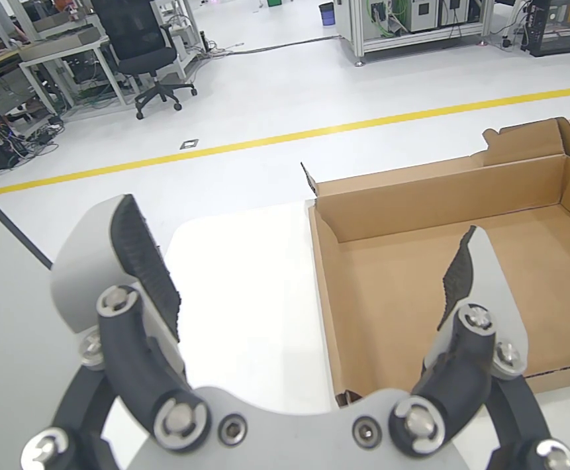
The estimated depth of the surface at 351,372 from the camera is 9.5 inches.
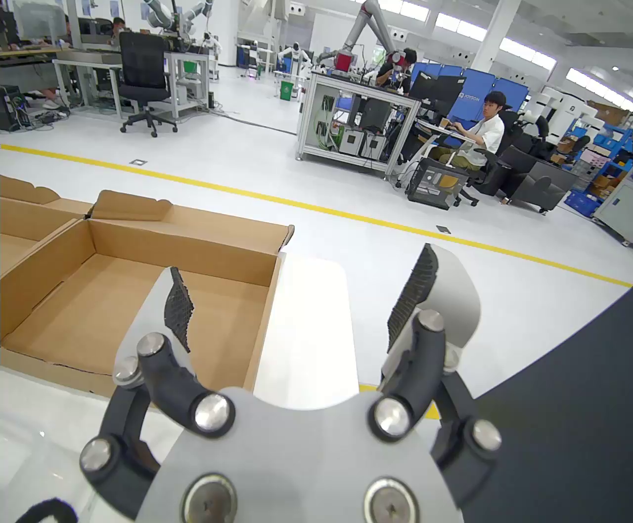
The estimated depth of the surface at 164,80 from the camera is 107.5 inches.
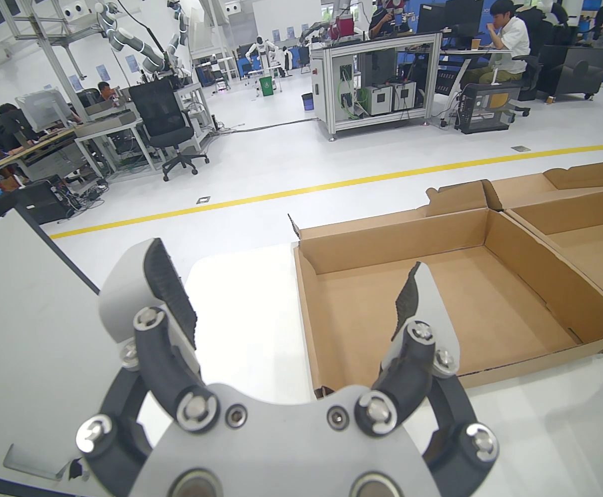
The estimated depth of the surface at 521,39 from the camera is 90.0 inches.
